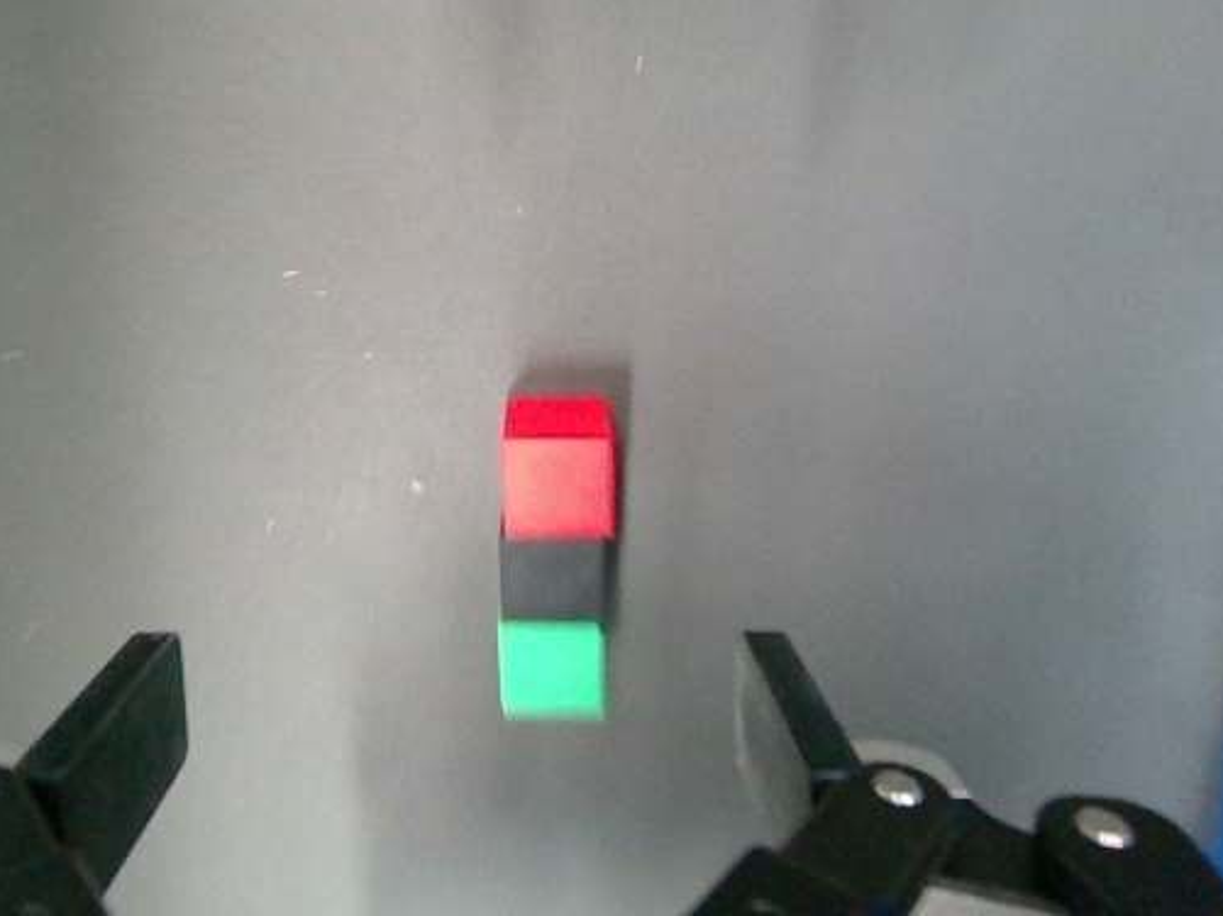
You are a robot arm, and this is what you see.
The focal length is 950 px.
Let me know whether the green cube at (550, 658) exceeds 3 inches in width. Answer: no
Is the red cube at (560, 450)'s width under 0.6 inches? Answer: no
